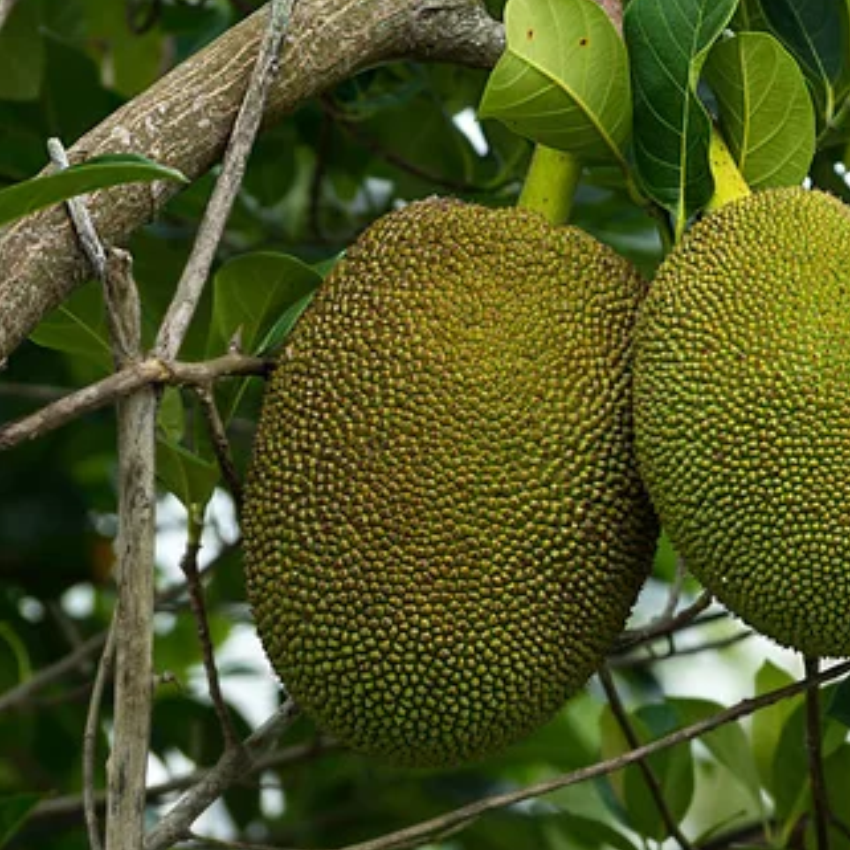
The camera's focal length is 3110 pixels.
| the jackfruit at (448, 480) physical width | 0.2 m. |
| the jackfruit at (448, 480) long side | 0.3 m. |
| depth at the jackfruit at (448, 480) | 1.5 m. |
